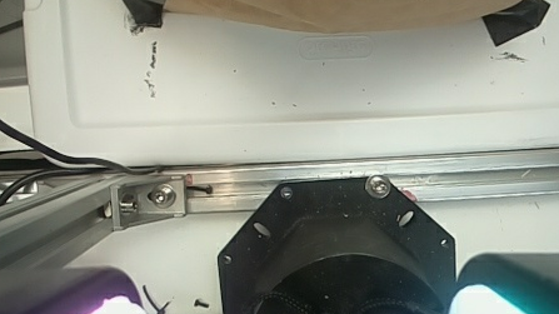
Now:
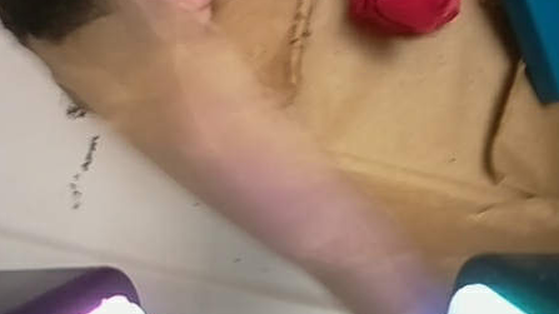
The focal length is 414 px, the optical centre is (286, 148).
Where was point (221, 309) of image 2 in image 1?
[271, 139]
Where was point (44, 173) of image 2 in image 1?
[125, 77]
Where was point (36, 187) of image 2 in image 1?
[123, 88]
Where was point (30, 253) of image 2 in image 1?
[129, 134]
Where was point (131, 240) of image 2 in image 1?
[197, 107]
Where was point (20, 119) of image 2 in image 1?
[100, 45]
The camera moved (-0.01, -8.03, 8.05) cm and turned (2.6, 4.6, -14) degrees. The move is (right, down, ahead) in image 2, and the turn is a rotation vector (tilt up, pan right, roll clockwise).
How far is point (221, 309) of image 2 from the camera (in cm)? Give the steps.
Match in image 1: (271, 139)
Lens distortion: small
With the camera's turn undone = (271, 139) rotated by (-2.6, -4.6, 14) degrees = (238, 150)
Parallax in y = 150 - 309 = -159 px
Pixels from centre = 150 - 148 = 2 px
Depth = (focal length * move down - pixels from centre * move ahead) / parallax = (414 * (-8.03) - 2 * 8.05) / (-159) = (-3324.42 - 16.1) / (-159) = -3340.52 / (-159) = 21.0 cm
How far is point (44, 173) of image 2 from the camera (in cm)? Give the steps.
Match in image 1: (125, 77)
Lens distortion: too large to triangulate
Estimated depth ~ 20.8 cm
